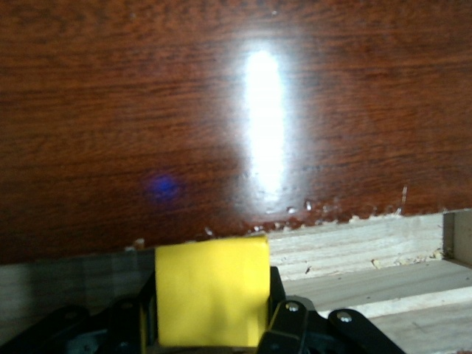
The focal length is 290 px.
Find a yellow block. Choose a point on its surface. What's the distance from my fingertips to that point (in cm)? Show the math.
Where the fingertips would meet: pixel (219, 282), depth ≈ 16.4 cm
Yellow block: pixel (214, 283), depth ≈ 12.6 cm
Forward = object depth - fingertip depth = 12.6 - 16.4 = -3.8 cm
Right of the fingertips ≈ 0.0 cm
Down from the fingertips ≈ -1.3 cm
Total distance = √(forward² + right² + down²) = √((-3.8)² + 0.0² + (-1.3)²) = 4.0 cm
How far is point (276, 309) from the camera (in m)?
0.119
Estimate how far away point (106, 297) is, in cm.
17.1
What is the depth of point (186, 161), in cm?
8.4
